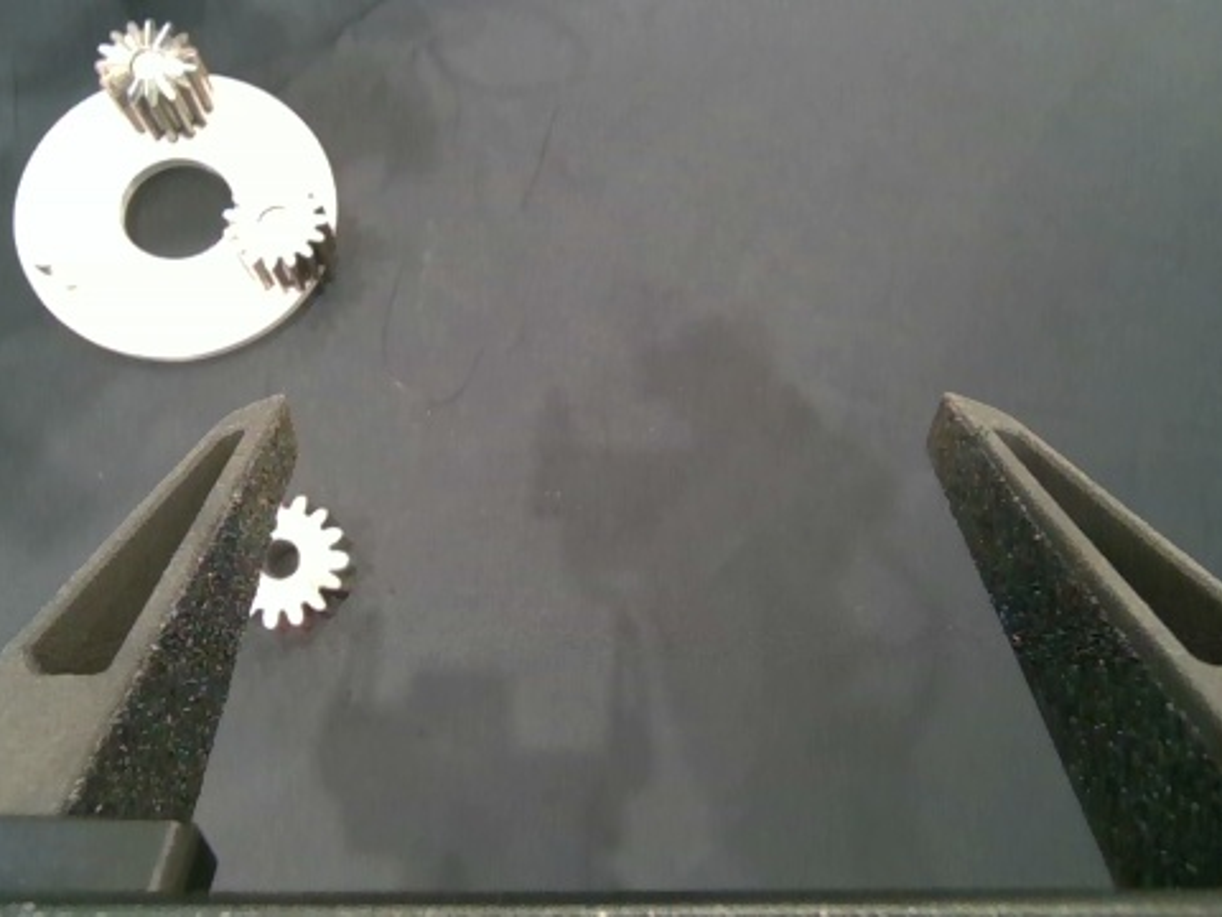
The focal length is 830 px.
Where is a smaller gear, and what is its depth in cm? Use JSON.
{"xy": [283, 238], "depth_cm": 34.0}
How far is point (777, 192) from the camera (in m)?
0.400
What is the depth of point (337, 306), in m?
0.369
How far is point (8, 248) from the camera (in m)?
0.364
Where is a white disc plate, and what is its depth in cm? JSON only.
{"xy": [159, 306], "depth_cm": 35.4}
